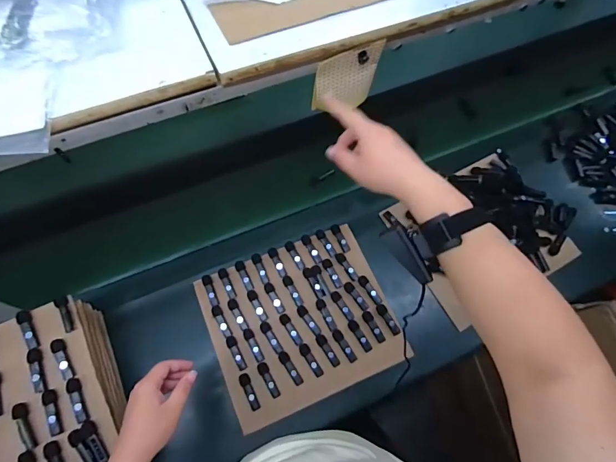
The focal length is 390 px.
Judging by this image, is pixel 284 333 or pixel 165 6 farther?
pixel 284 333

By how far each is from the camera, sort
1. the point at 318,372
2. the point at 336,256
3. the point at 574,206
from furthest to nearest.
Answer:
the point at 574,206 > the point at 336,256 > the point at 318,372

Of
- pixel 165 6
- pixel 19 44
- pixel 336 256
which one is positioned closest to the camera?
pixel 19 44

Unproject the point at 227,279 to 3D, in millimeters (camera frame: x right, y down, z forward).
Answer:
(-167, 98, 788)

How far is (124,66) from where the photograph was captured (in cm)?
43.4

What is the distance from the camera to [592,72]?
1133 mm

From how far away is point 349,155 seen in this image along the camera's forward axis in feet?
1.48

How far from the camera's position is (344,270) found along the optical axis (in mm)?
810

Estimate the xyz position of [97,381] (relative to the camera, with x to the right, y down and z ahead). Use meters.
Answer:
(-0.337, 0.239, 0.611)

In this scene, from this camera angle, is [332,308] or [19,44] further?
[332,308]

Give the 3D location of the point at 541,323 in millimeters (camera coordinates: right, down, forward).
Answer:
(198, 78, 341)

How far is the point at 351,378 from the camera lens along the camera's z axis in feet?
2.44

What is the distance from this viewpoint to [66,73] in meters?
0.42

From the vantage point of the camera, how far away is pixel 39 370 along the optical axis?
1.923 ft

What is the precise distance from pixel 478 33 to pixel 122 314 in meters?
1.56

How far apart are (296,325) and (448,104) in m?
0.70

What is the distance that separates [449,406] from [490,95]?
1016 mm

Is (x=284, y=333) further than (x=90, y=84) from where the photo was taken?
Yes

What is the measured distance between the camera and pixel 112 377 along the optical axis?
2.131 ft

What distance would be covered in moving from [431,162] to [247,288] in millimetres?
541

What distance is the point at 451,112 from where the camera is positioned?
40.18 inches

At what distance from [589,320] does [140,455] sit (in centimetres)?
97.0

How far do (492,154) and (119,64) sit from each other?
2.796 feet
